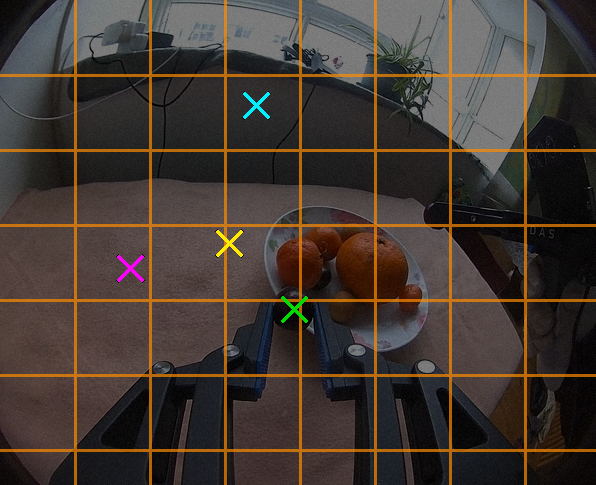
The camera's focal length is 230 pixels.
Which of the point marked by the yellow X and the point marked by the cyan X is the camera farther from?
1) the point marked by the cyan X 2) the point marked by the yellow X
1
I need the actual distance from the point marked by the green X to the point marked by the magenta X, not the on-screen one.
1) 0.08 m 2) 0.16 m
2
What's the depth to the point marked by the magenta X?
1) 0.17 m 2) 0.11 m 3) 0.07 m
1
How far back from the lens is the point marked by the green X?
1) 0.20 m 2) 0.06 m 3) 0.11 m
3
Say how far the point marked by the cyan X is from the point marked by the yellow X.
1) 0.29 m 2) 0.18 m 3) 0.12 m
1
